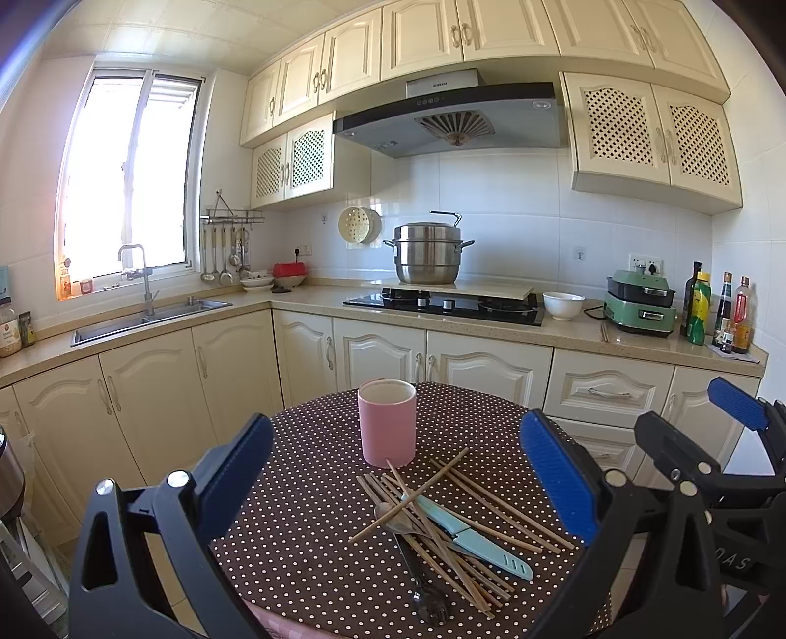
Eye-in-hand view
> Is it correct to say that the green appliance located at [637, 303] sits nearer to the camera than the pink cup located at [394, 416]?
no
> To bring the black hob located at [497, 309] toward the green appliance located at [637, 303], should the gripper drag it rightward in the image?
yes
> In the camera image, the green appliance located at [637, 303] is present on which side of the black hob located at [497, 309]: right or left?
right
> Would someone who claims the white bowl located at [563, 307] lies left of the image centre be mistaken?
yes
